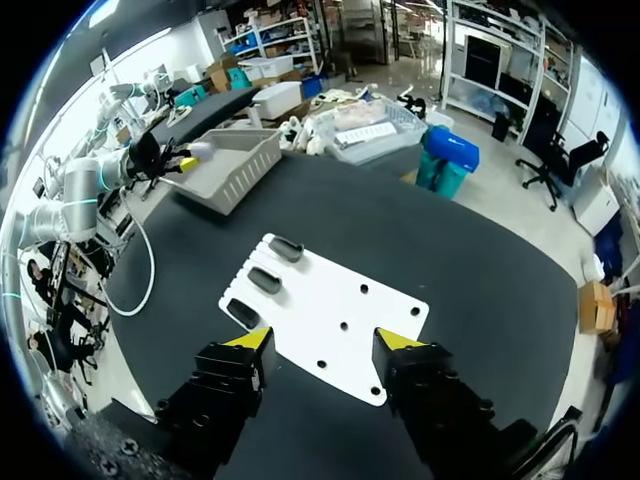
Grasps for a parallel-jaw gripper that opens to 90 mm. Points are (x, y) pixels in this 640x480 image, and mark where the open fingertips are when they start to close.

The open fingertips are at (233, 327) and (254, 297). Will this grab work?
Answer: Yes

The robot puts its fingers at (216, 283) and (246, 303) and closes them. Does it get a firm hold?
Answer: No

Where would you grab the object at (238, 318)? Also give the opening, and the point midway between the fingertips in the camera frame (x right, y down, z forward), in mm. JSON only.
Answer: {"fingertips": [[237, 327], [255, 301]], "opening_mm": 50, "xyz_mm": [-119, 97, 297]}

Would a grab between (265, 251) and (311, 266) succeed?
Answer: Yes

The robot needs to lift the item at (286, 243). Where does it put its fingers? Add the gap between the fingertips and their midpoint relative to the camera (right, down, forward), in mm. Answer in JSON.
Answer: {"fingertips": [[280, 265], [297, 241]], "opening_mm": 50, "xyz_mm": [-56, 4, 337]}

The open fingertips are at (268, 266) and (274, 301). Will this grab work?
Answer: Yes

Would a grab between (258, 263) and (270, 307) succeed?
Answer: Yes

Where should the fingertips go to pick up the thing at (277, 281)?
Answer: [[259, 296], [275, 270]]

